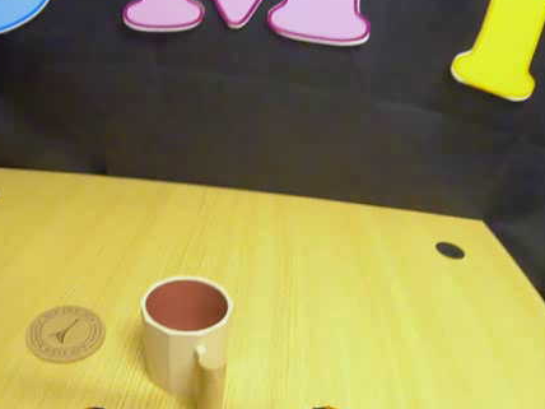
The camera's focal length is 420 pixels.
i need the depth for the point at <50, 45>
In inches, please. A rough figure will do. Roughly 22 in from the viewpoint.
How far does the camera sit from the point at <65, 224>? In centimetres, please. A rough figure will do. I'd say 57 cm.
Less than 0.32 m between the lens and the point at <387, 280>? nope
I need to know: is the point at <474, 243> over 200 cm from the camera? nope
